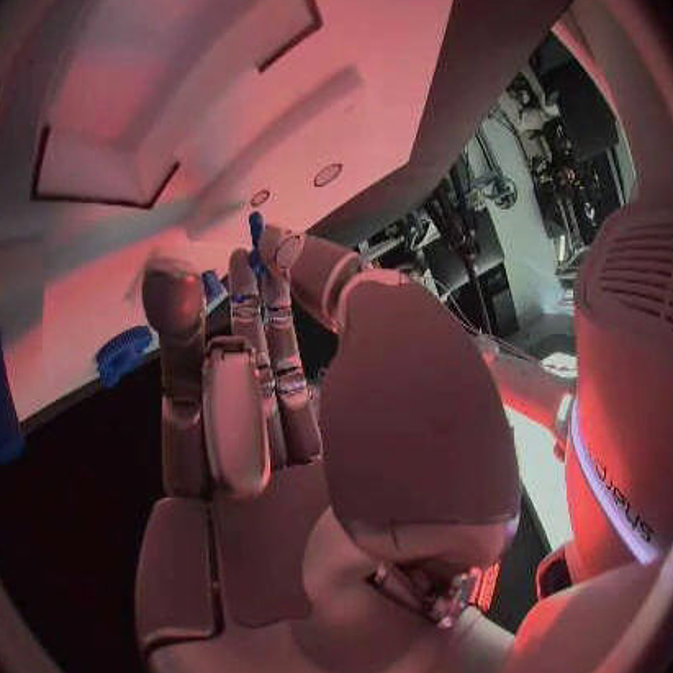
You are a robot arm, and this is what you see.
depth order pixel (162, 167) vs pixel (451, 158) - farther: pixel (451, 158)
pixel (212, 228) z-depth (centimeters): 11.5
depth of pixel (274, 207) (centimeters): 14.1
viewer distance to pixel (190, 218) (centimeters): 9.5
depth of pixel (496, 243) (centimeters): 115.9
Euclidean distance pixel (298, 141) to pixel (496, 243) (centimeters): 155.0
pixel (298, 141) distance from viewpoint (centimeters): 9.3
